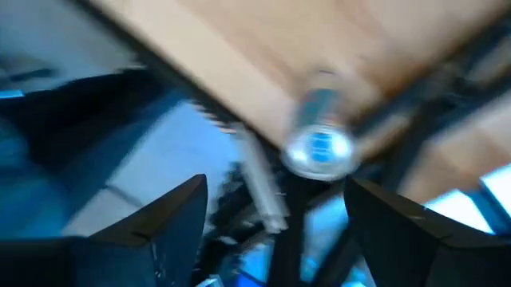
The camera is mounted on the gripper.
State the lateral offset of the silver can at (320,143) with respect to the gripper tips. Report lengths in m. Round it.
About 0.04m right, I think.

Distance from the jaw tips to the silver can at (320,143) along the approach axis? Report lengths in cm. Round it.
It's 9cm.

